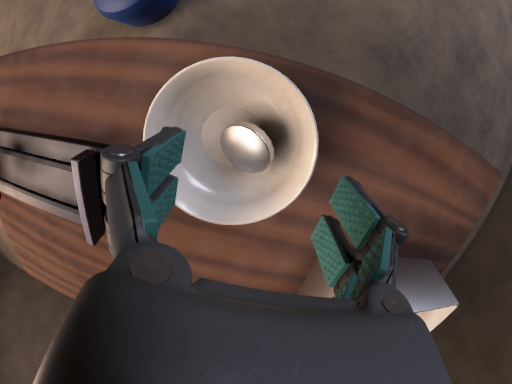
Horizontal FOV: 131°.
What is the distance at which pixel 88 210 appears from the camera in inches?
8.86

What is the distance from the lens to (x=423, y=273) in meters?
0.29

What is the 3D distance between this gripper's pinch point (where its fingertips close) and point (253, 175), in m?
0.11

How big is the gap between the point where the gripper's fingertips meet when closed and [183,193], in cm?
11.8

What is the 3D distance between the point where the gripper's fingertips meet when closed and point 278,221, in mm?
163

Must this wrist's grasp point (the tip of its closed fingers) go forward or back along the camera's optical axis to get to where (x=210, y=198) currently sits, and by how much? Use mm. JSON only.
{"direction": "forward", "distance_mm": 107}

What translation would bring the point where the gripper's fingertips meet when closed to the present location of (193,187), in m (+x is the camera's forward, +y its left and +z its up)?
(0.104, 0.066, 0.007)

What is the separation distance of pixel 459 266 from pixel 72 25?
3313 millimetres

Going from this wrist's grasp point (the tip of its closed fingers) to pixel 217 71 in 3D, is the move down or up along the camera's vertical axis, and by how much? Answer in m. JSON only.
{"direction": "up", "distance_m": 0.105}

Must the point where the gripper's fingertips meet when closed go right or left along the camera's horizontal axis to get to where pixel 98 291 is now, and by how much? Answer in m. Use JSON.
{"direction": "left", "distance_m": 0.024}

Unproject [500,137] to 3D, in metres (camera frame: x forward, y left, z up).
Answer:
(0.879, -1.766, 0.394)

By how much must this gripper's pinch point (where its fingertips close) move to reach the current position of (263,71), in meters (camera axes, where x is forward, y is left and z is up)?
(0.031, -0.006, 0.098)

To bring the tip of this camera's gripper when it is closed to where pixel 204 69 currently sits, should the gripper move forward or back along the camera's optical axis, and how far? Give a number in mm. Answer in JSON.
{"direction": "forward", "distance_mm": 32}

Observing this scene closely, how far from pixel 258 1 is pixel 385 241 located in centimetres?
98.7

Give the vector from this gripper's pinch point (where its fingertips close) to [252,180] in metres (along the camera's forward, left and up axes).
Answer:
(0.112, 0.004, 0.014)

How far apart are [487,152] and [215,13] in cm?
184.9

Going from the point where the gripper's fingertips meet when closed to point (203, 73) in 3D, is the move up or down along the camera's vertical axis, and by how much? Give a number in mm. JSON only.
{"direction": "up", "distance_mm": 102}

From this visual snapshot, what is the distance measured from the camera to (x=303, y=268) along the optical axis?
32.9 cm

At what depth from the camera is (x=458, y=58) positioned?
2.292 ft

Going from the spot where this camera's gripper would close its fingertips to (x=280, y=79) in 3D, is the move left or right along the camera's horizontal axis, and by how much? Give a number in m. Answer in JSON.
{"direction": "right", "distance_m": 0.019}
